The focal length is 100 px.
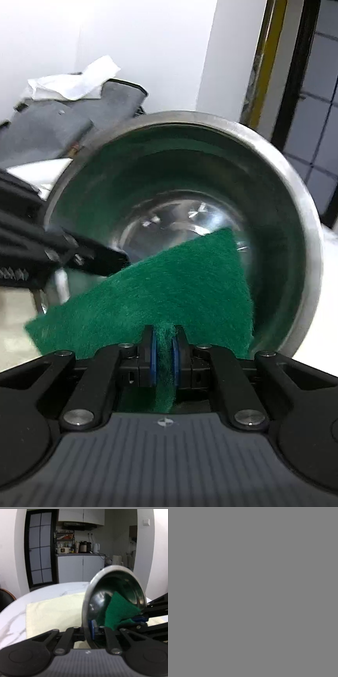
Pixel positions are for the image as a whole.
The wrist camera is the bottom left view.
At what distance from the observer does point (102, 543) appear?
2.177m

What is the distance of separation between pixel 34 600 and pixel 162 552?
133.1 centimetres

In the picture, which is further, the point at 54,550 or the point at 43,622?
the point at 54,550

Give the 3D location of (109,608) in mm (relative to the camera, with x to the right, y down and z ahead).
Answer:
(48, 29, 175)

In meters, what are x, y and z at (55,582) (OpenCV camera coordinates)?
(-0.675, -0.257, 2.212)

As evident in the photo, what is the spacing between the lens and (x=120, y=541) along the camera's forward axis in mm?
2097

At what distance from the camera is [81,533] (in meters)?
1.910

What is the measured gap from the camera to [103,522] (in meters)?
1.613

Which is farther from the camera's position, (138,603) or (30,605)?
(30,605)

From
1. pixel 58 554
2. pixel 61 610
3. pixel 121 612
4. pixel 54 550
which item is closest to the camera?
pixel 121 612

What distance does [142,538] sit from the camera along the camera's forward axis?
2.715 ft

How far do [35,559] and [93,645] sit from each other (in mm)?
2224

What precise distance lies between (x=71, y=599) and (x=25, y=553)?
6.777 feet

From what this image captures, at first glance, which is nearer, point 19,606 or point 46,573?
point 19,606

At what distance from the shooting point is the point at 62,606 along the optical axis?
0.271m

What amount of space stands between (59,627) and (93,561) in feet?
5.951

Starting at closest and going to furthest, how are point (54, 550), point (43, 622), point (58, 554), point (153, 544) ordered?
point (43, 622) < point (153, 544) < point (58, 554) < point (54, 550)

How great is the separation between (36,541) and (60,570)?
37.55 inches

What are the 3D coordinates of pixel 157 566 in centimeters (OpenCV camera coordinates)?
(85.2, -33.5, 84.6)

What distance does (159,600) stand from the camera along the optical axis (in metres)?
0.136

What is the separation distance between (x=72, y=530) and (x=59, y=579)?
1.138 m

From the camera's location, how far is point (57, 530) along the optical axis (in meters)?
1.686

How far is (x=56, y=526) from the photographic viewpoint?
5.470 ft
